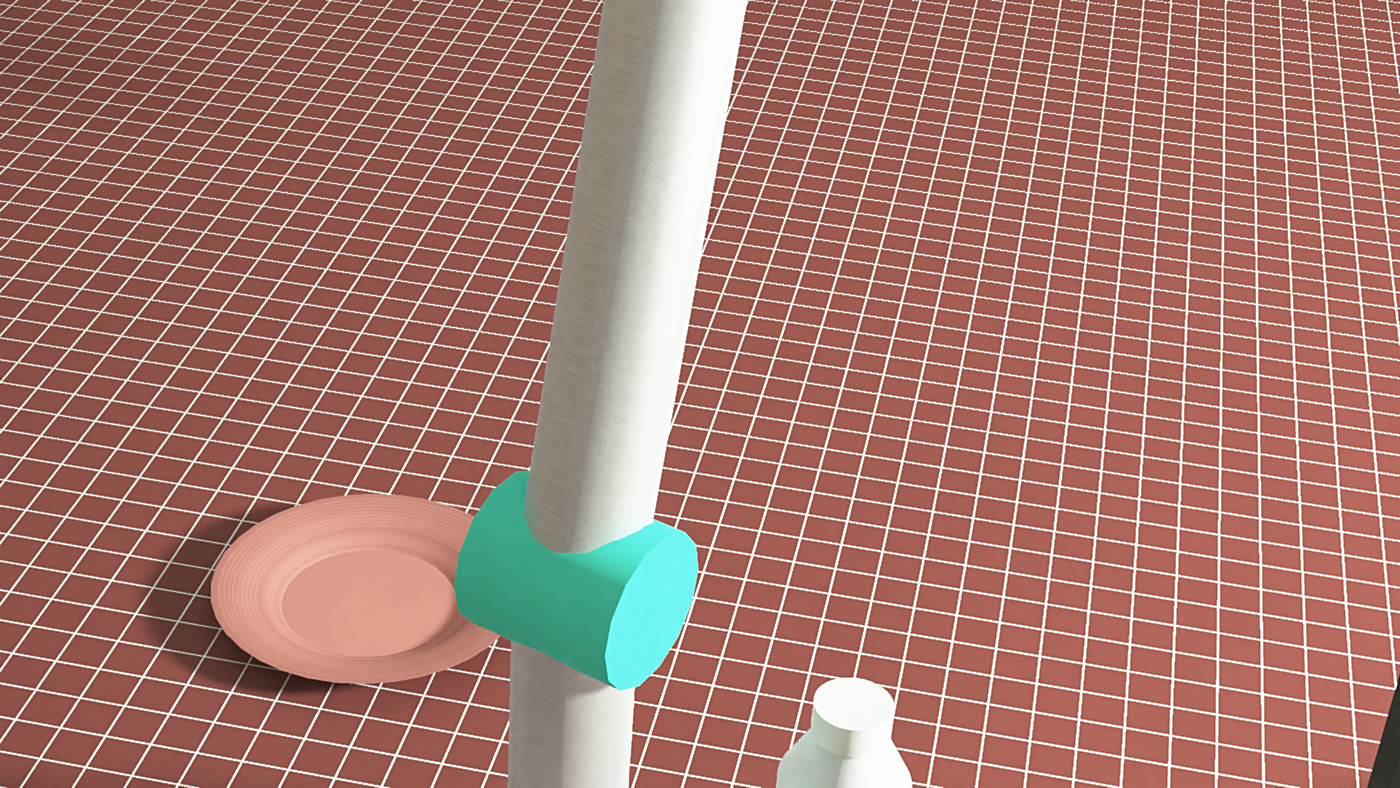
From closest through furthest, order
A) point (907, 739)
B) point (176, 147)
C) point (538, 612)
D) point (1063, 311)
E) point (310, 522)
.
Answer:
point (538, 612)
point (907, 739)
point (310, 522)
point (1063, 311)
point (176, 147)

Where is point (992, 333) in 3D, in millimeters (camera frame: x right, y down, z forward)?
(168, -35, 1336)

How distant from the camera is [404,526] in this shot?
44.32 inches

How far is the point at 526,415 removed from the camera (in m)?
1.234

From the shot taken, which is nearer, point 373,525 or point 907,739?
point 907,739

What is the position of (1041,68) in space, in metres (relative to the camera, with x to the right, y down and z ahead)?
(0.243, -0.231, 1.653)

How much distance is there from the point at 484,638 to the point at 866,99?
65.8cm

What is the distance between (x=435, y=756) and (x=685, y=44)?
395 mm

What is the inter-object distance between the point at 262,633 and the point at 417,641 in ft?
0.229

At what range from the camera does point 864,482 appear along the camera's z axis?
1200mm

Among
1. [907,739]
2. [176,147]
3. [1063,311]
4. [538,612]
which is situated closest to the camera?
[538,612]

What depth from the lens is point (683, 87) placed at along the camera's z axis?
0.740 meters

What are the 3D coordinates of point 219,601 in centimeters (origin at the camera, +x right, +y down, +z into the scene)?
(-21.9, 9.5, 106.2)

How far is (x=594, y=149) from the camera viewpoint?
75.5 centimetres

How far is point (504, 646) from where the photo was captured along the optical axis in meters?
1.070

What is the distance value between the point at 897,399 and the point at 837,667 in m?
0.237

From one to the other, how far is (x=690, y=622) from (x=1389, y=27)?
0.928 m

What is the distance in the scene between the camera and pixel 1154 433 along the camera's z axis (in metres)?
1.257

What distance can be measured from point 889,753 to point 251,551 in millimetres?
368

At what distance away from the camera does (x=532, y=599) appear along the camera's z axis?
2.640 feet

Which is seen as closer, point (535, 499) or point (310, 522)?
point (535, 499)

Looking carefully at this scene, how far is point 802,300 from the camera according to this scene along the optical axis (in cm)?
135.5
